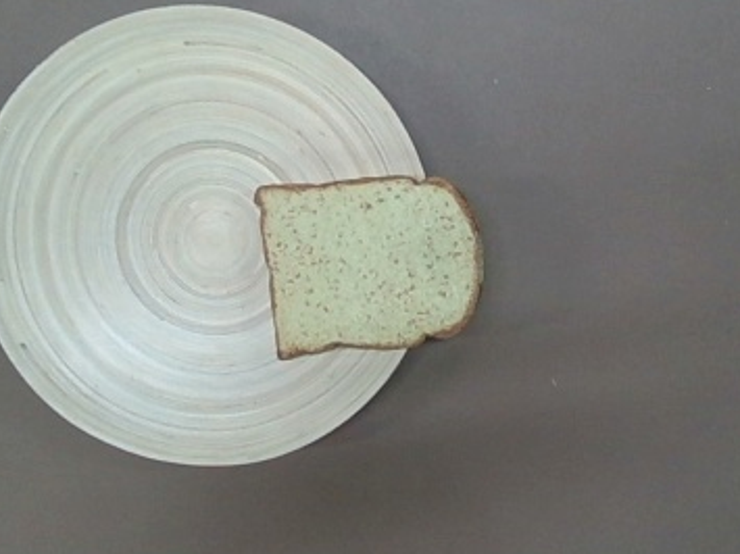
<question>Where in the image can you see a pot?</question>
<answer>can't see any pot</answer>
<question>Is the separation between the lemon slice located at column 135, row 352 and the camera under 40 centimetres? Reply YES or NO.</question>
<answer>not in view</answer>
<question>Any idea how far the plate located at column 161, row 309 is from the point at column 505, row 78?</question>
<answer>approximately 28.3 centimetres</answer>
